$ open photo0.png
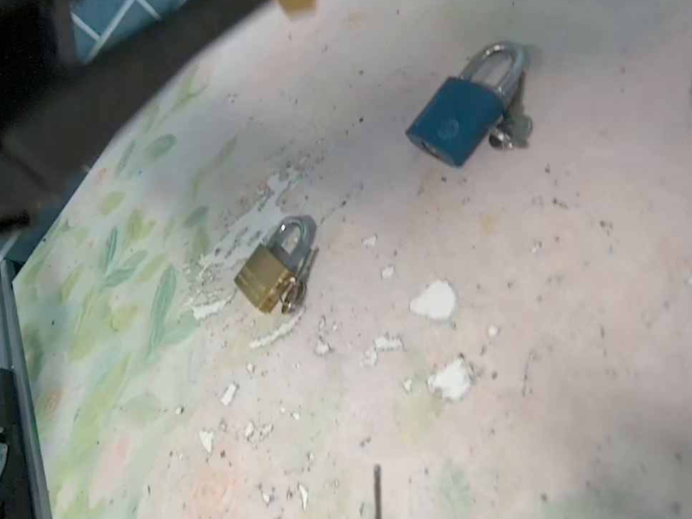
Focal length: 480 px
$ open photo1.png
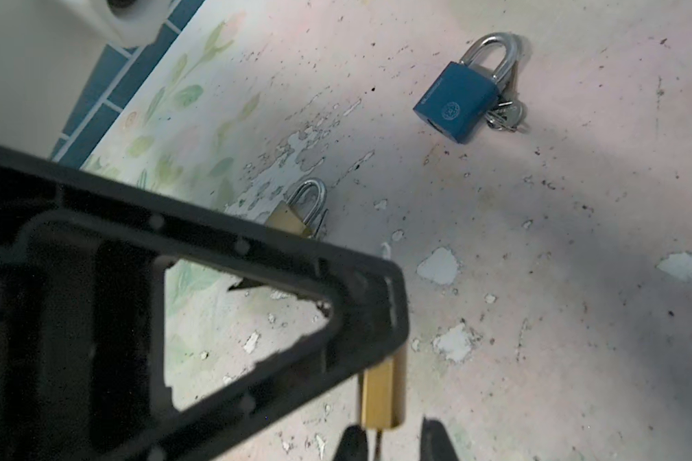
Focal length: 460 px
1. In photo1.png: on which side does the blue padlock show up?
right
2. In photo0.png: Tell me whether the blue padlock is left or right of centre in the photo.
right
